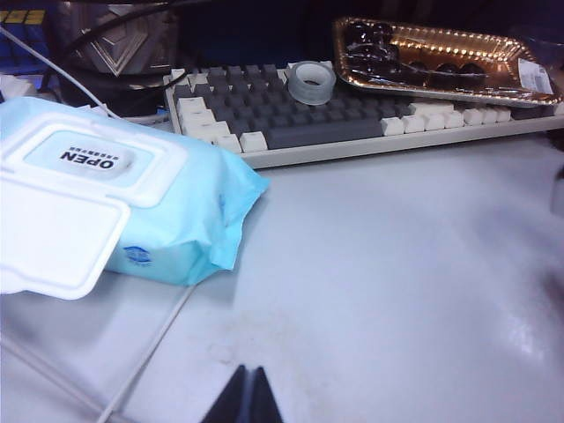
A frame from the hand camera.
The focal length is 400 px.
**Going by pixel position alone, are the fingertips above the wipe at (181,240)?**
No.

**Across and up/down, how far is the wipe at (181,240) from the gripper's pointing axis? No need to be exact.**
It's 6 centimetres to the left and 5 centimetres down.

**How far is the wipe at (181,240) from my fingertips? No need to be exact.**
Distance is 15 centimetres.

